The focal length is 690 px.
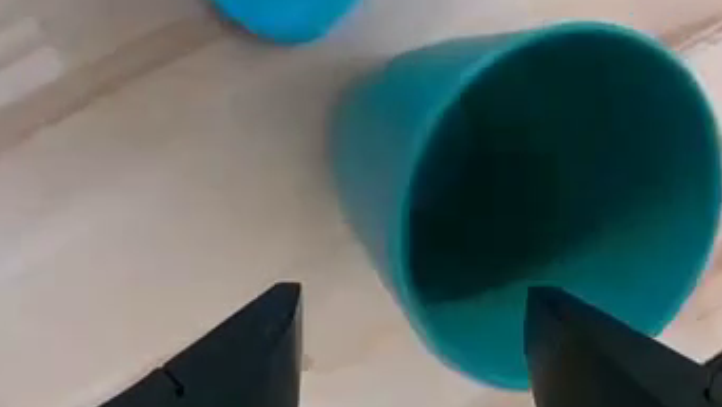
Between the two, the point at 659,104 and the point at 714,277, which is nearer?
the point at 659,104

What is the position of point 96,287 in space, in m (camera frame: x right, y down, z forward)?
(-0.082, 0.026, 0.212)

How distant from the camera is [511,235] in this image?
0.210 meters

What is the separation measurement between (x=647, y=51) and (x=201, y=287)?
149mm

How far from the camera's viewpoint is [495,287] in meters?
0.193

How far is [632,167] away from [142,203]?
141 mm

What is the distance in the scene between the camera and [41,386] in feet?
0.703

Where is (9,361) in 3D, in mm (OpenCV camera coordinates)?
(-108, 49, 210)

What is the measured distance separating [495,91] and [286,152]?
69 mm

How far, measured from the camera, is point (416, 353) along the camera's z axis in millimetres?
251

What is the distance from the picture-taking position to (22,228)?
0.203 meters

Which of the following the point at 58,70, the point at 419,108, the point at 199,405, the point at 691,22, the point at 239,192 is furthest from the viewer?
the point at 691,22

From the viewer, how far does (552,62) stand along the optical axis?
0.168 m

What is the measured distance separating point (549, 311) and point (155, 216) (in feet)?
0.486

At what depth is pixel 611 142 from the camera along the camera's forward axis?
172mm

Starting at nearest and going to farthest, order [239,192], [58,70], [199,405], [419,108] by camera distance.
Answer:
[199,405]
[419,108]
[58,70]
[239,192]

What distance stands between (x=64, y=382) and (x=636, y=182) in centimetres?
18.0

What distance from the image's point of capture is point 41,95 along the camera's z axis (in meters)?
0.197

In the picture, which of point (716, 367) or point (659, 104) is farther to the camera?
point (716, 367)

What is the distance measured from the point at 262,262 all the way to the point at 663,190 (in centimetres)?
12.4

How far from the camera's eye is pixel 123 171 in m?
0.207

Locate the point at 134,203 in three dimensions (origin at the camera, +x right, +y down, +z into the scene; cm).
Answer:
(-7.0, 0.0, 21.0)

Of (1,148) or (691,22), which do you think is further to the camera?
(691,22)
